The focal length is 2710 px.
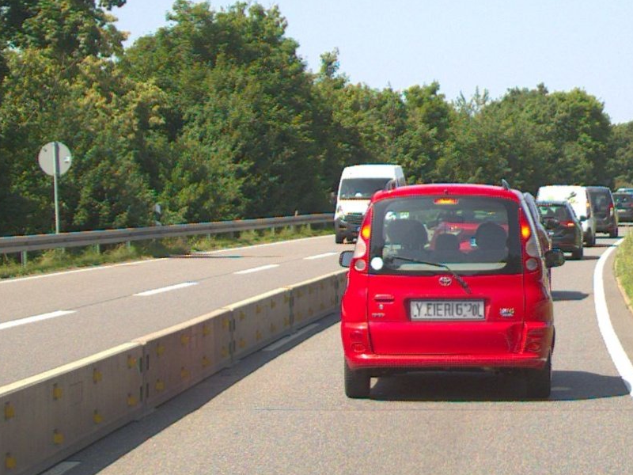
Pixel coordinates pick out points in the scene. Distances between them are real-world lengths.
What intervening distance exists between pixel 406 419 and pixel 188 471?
3.82m

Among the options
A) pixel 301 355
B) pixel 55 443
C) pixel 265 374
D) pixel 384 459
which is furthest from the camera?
pixel 301 355

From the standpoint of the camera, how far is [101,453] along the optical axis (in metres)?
16.4

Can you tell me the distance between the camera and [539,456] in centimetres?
1624

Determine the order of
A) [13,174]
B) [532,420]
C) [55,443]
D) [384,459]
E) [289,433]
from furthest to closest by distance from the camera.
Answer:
1. [13,174]
2. [532,420]
3. [289,433]
4. [384,459]
5. [55,443]

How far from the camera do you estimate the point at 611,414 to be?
19245 mm

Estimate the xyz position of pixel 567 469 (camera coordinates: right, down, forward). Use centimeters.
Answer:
(143, 131, 1544)

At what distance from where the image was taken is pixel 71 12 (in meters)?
67.3

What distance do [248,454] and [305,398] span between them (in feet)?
13.6

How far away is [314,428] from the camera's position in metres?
18.3

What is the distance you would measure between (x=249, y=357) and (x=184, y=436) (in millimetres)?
6915

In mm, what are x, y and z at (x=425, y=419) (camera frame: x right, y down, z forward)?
(765, 1276, 19110)

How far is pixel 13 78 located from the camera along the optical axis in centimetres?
6851

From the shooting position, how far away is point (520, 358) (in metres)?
20.1

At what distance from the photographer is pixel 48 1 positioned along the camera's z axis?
220 feet

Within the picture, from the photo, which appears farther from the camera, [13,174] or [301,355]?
[13,174]

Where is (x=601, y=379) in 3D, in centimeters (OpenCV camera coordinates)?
(244, 121, 2318)

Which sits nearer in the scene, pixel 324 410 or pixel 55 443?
pixel 55 443

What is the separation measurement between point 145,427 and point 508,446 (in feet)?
8.72

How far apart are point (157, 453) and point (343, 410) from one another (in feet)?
12.1

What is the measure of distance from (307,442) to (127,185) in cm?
6201

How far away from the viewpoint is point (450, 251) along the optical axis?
2050 cm
